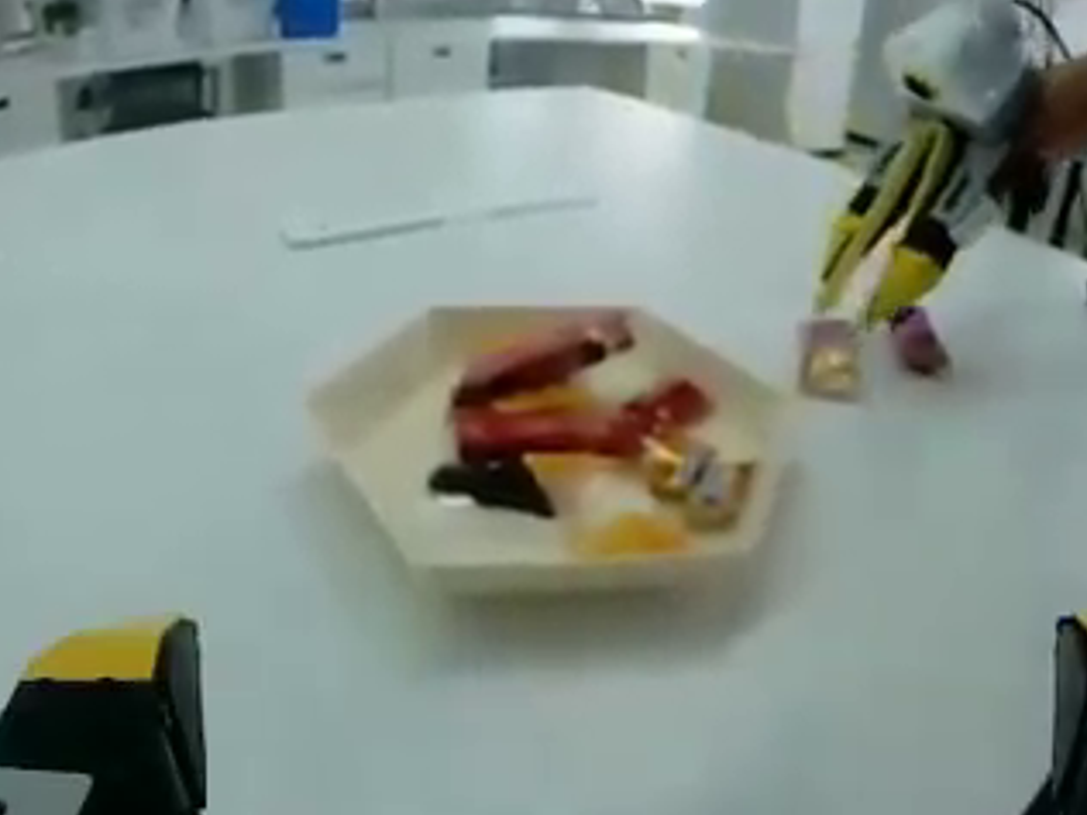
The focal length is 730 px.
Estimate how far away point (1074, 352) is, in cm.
50.1
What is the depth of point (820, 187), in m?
0.854
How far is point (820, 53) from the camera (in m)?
4.264
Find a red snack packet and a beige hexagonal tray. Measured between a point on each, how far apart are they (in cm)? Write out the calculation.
Red snack packet: at (541, 359), depth: about 34.8 cm
Beige hexagonal tray: at (380, 410), depth: about 33.0 cm
Gap in the image plane: about 8.0 cm
Depth gap = 34.8 - 33.0 = 1.8 cm
Total distance = sqrt(gap in the image plane^2 + depth gap^2) = sqrt(8.0^2 + 1.8^2) = 8.2 cm
